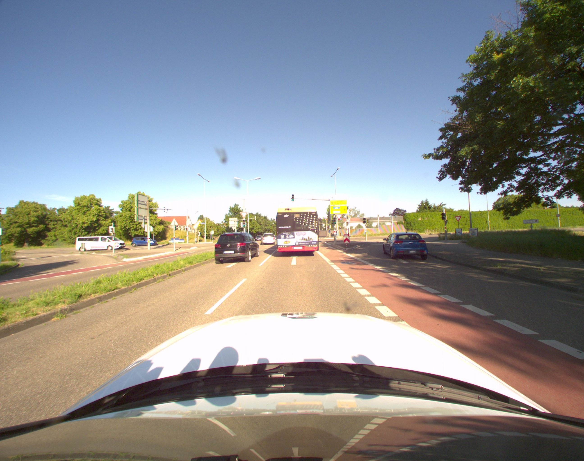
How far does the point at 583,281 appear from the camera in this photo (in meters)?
5.58

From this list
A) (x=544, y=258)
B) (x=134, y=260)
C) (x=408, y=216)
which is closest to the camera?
(x=544, y=258)

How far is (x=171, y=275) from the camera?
8.52 meters

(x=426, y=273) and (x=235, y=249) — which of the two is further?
(x=235, y=249)

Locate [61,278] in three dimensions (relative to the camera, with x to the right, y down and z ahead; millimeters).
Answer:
(-10378, 2146, 9679)

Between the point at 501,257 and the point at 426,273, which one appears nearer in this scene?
the point at 426,273

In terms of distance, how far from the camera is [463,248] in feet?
47.2

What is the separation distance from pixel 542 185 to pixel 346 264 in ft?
35.8

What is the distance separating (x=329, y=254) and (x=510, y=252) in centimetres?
941

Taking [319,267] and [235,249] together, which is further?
[235,249]

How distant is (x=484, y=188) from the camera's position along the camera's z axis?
12.9m

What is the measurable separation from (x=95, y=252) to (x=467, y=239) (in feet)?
127

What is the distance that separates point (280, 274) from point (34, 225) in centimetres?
7169

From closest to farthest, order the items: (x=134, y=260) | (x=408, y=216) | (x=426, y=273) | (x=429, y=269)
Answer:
(x=426, y=273) → (x=429, y=269) → (x=134, y=260) → (x=408, y=216)

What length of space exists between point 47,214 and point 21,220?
634 centimetres

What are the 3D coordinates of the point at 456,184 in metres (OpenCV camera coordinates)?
(9.01, -2.50, 12.27)

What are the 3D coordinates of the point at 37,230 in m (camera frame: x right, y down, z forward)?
(-58.70, 0.28, 49.71)

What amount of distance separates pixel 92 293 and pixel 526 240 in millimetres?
19520

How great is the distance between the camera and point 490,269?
7841mm

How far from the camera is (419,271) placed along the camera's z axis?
26.8 feet

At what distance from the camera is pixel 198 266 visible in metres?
10.9

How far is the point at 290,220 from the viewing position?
1291cm

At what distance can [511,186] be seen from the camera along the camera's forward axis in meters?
12.5
